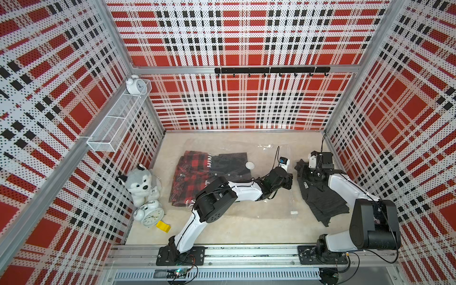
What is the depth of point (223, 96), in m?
1.08
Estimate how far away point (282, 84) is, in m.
1.02
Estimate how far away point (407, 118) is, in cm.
68.9
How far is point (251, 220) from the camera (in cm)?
84.7
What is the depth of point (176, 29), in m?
0.79
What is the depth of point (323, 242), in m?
0.67
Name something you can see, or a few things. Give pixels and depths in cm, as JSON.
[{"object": "yellow small block", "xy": [166, 227], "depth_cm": 80.8}, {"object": "white alarm clock on shelf", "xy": [135, 85], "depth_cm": 81.0}, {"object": "white wire mesh shelf", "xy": [107, 137], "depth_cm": 69.3}, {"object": "green circuit board", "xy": [180, 273], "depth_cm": 70.8}, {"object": "aluminium base rail", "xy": [222, 264], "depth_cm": 74.5}, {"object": "grey white husky plush", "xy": [143, 186], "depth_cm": 78.4}]
